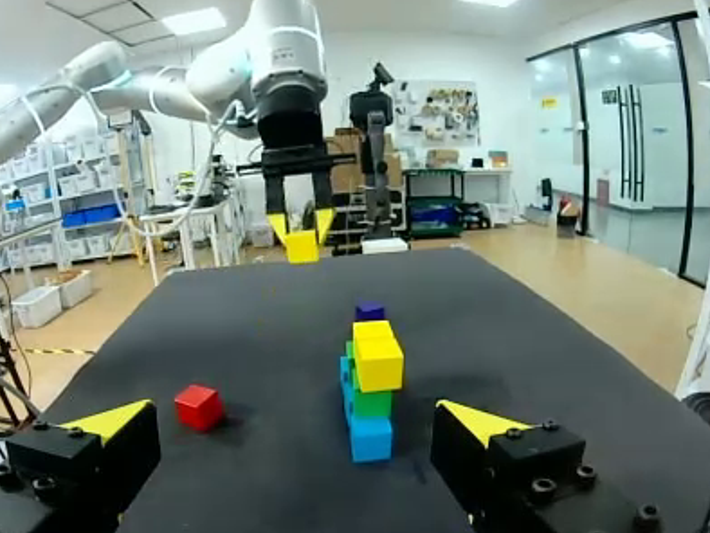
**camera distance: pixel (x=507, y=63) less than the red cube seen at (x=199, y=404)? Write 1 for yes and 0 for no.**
0

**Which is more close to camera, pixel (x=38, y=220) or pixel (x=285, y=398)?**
Pixel (x=285, y=398)

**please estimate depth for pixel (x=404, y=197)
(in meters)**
~4.06 m

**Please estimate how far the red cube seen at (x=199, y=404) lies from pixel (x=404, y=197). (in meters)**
~3.92 m

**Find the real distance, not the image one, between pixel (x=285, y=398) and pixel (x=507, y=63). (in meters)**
~5.42 m

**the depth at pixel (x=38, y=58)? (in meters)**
~2.59 m

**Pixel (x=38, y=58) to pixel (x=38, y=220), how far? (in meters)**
~1.88 m

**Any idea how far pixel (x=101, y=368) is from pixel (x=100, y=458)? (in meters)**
~0.44 m

